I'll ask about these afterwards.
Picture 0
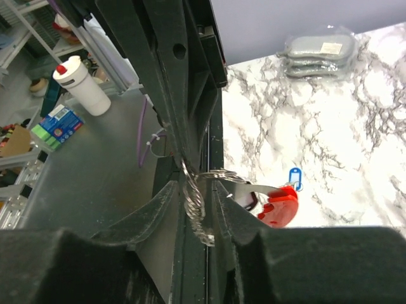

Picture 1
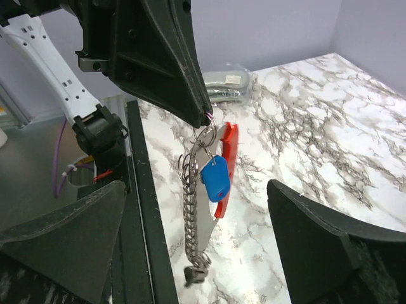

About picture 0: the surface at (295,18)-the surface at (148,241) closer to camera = surface at (148,241)
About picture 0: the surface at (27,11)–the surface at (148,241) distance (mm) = 2596
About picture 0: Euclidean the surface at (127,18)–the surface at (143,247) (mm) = 134
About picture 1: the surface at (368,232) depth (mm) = 70
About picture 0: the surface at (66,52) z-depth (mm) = 2266
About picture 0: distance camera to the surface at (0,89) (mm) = 2083
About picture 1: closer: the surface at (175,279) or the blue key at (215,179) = blue key at (215,179)
